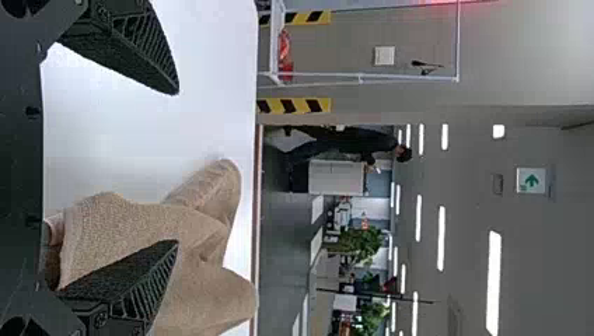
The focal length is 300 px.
Tell me if the spot at pixel <152, 157> is farther away than the spot at pixel <453, 206>.
Answer: No.
Could you check which is nearer to the camera, the spot at pixel <563, 167> or the spot at pixel <521, 156>? Tell me briefly.
Answer: That would be the spot at pixel <563, 167>.
How far off is the spot at pixel <453, 206> from the spot at pixel <563, 167>? A rough figure will do. Tell me briefly.
Answer: Just about 3.1 m.
Answer this for the image: the spot at pixel <450, 24> closer to the camera than the spot at pixel <575, 179>?
Answer: Yes.
How far do you reckon the spot at pixel <152, 157> is from the spot at pixel <266, 60>? A rough figure will do. Tell me briefly.
Answer: They're about 2.0 m apart.
